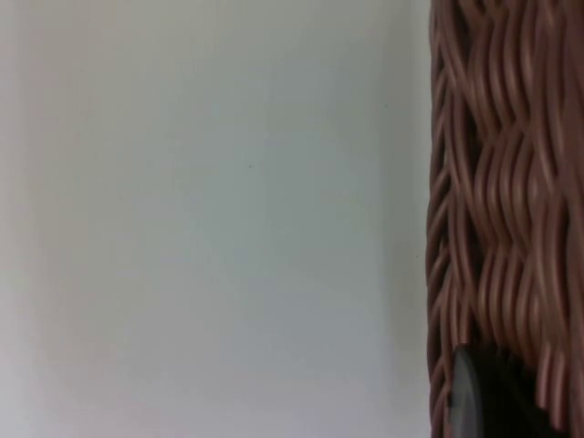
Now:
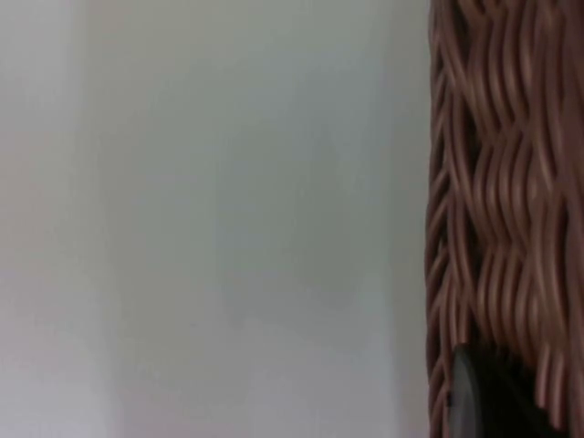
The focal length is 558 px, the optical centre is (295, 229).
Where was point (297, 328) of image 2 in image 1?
[318, 180]
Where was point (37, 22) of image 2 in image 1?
out of view
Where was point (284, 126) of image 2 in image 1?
[308, 38]
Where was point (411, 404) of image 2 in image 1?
[399, 241]
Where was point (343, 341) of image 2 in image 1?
[351, 193]
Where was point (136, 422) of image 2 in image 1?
[212, 232]
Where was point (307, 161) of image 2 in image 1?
[325, 63]
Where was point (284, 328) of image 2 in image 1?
[309, 180]
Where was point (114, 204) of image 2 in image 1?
[195, 85]
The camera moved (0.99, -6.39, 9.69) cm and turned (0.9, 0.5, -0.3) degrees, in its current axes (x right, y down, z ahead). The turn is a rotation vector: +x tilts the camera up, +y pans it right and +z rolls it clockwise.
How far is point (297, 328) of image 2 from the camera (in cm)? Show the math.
Same point in image 1: (318, 180)
Lens distortion: small
With the camera's turn undone = (318, 180) rotated by (-0.9, -0.5, 0.3) degrees = (313, 189)
Parallax in y = 189 - 328 = -139 px
Pixels from centre = 189 - 229 = -40 px
Depth = (focal length × move down - pixels from centre × move ahead) / parallax = (558 × (-6.39) - (-40) × 9.69) / (-139) = (-3565.62 - (-387.6)) / (-139) = -3178.02 / (-139) = 22.9 cm
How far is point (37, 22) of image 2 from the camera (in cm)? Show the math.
Same point in image 1: out of view, so can't triangulate
Estimated depth ≈ 20.2 cm
